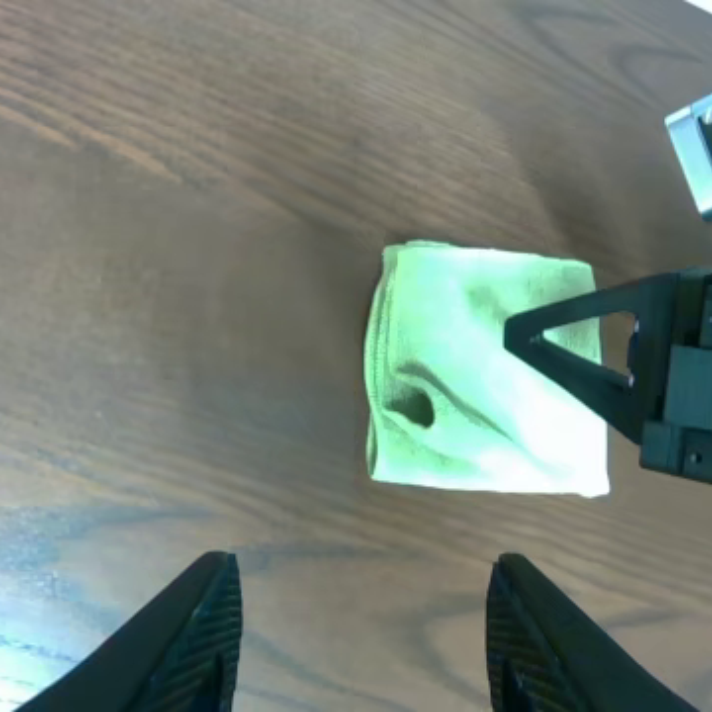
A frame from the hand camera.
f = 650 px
is the cloth at x=479, y=426 more right than the gripper fingers
yes
How far should the end effector advance along its axis to be level with the cloth at x=479, y=426 in cm?
23 centimeters
